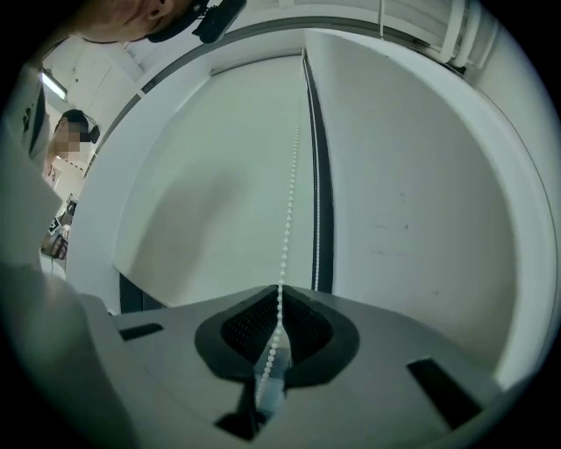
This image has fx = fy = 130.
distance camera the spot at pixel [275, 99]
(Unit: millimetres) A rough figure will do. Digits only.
353
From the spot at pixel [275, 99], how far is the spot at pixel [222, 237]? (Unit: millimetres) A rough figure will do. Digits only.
470
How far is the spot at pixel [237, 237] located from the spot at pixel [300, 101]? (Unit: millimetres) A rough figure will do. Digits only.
445
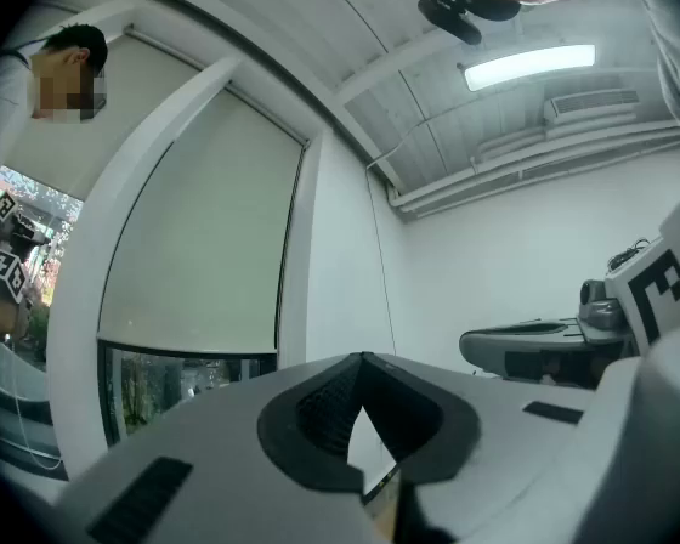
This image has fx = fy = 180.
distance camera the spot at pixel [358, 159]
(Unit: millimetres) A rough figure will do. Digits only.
1573
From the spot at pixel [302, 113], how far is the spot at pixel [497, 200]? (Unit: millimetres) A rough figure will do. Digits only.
2092
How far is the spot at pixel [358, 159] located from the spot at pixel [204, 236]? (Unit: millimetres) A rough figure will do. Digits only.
1483
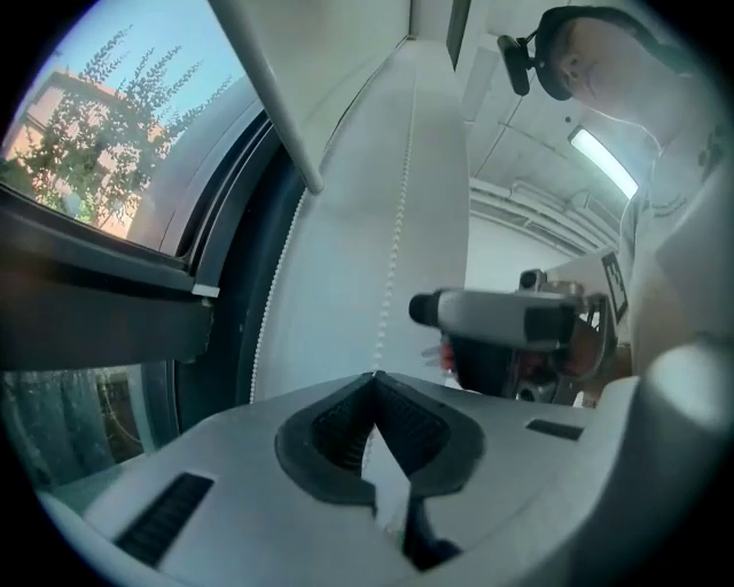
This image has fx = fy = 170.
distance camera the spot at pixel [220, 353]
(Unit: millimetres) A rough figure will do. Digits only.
161
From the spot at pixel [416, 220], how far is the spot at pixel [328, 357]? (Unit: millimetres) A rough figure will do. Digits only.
202
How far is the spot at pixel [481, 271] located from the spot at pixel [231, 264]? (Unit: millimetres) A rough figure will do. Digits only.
2073
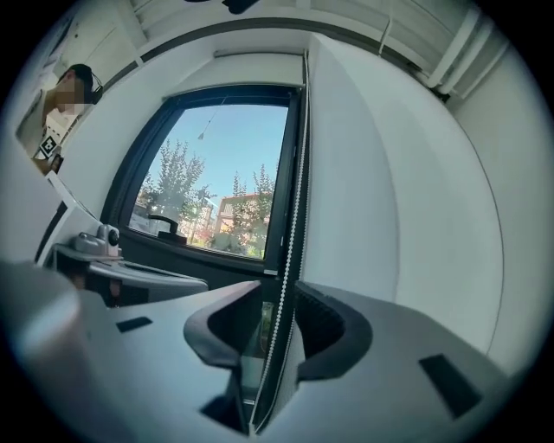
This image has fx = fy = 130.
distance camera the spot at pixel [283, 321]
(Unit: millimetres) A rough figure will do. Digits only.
231
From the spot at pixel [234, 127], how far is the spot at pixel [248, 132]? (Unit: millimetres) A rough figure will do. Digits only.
72
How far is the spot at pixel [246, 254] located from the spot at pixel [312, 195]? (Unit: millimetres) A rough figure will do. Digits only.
234
